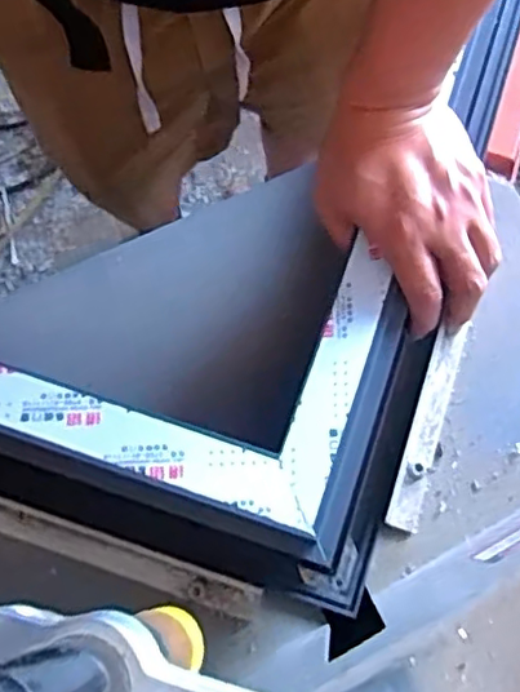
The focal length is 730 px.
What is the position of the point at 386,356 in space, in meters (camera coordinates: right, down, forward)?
(0.082, 0.006, 0.466)

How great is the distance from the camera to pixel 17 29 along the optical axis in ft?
2.064

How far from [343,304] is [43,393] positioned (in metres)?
0.189

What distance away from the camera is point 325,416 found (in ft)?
1.480

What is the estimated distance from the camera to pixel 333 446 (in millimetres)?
447

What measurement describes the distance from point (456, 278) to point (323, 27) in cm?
27.8

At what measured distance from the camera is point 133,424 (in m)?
0.462

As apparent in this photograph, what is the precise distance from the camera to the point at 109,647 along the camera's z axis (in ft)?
0.915

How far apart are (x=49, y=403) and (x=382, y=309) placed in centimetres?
21.0

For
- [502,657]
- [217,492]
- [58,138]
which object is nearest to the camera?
[502,657]

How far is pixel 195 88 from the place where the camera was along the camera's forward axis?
0.649m

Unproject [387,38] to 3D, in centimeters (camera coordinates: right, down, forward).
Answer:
(7.3, -17.7, 39.1)

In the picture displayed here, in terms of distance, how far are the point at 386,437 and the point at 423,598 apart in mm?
101

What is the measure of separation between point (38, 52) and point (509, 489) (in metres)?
0.535

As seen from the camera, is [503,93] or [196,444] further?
[503,93]

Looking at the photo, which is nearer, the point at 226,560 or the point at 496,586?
the point at 496,586

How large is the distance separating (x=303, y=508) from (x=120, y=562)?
131mm

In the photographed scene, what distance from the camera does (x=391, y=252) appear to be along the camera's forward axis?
450 mm

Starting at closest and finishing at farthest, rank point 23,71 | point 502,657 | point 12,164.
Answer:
point 502,657 → point 23,71 → point 12,164

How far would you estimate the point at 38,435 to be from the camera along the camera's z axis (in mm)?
466

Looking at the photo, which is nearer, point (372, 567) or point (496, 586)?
point (496, 586)

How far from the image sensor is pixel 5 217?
1.438 meters

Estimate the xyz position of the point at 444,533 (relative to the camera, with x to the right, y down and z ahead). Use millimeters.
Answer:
(122, 120, 490)
